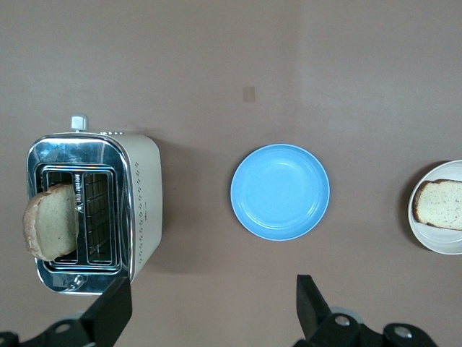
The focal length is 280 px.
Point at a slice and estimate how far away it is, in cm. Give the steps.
Location: (50, 215)
Edges: (50, 187), (50, 260)
Size in the image = 260 − 187 = 73 px
Actual size ≈ 10.2 cm
Distance = focal length × actual size / size in the image = 280 × 10.2 / 73 = 39.1 cm
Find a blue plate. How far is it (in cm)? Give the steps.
Location: (279, 186)
Edges: (230, 192), (329, 192)
Size in the image = 329 − 230 = 99 px
Actual size ≈ 19.9 cm
Distance = focal length × actual size / size in the image = 280 × 19.9 / 99 = 56.3 cm
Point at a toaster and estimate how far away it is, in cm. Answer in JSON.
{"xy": [111, 168], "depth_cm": 39.5}
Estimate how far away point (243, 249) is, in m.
0.60
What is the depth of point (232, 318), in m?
0.63
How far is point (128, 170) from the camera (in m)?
0.40
